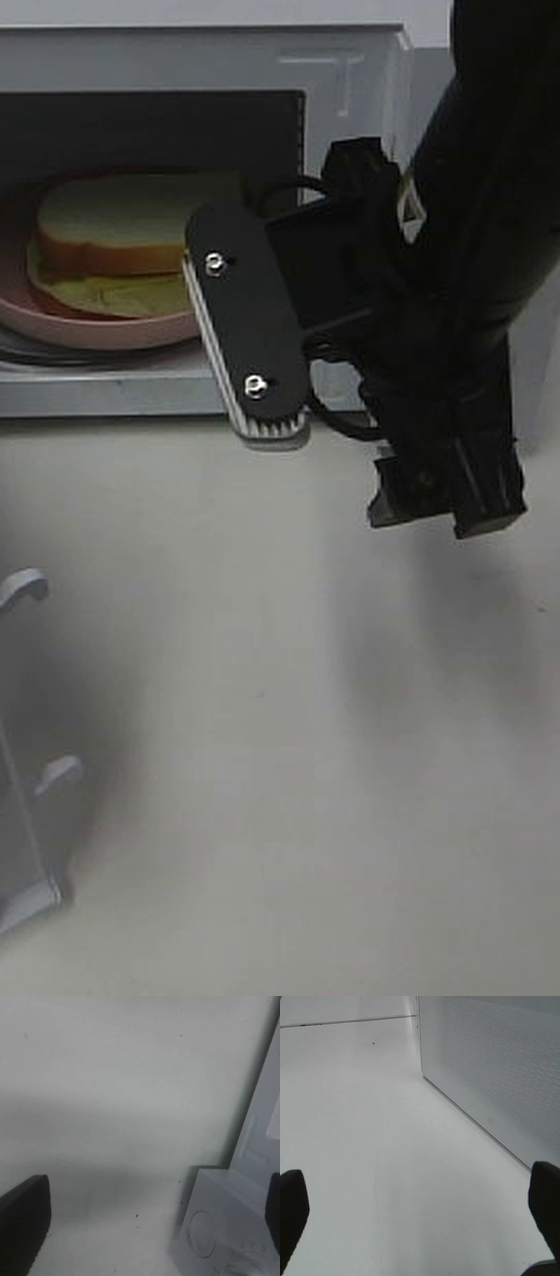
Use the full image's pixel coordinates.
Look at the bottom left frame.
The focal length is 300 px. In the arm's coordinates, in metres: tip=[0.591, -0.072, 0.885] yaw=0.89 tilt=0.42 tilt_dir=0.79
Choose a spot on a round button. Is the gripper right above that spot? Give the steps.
Round button: at (200, 1234)
Going straight down, the gripper lands at: (84, 1095)
Offset right in the image ≈ 0.077 m
Offset up in the image ≈ -0.118 m
Image right, in the arm's axes = (cos(yaw), sin(yaw)) = (cos(0.89), sin(0.89)) = (0.629, 0.777)
Image up, in the arm's axes = (-sin(yaw), cos(yaw)) = (-0.777, 0.629)
Move = offset right × image right + offset up × image up = 0.077 × (0.629, 0.777) + (-0.118) × (-0.777, 0.629) = (0.140, -0.014) m
Goal = tip + move = (0.591, -0.072) + (0.140, -0.014) = (0.731, -0.086) m
Distance to move = √(0.140² + (-0.014)²) = 0.141 m
Lined up (within 0.02 m)? 0.141 ≥ 0.02, so no
